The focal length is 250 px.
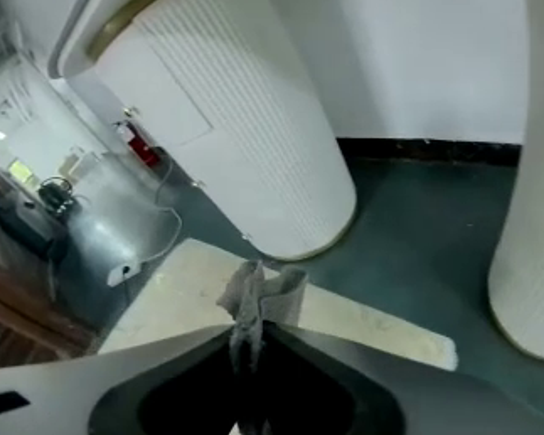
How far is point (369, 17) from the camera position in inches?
20.59

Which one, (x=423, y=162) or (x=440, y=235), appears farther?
(x=423, y=162)

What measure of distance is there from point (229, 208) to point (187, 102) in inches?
11.81

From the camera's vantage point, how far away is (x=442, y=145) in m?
0.71

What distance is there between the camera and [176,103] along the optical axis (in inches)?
16.19

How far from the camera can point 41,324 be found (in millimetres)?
732

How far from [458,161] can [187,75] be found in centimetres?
82.3

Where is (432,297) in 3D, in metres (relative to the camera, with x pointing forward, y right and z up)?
(0.547, 0.377, -0.195)

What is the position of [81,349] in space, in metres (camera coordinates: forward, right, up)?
(0.864, -0.783, -0.575)

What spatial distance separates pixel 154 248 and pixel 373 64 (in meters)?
1.19

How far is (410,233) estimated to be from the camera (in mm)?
670

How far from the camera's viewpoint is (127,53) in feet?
1.09

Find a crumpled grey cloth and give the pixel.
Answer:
(258, 292)

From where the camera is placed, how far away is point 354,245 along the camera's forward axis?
0.73 meters

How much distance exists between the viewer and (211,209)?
1182mm

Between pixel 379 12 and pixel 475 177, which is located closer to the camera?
pixel 379 12

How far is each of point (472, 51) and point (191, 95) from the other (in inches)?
26.08

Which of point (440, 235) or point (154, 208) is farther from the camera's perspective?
point (154, 208)
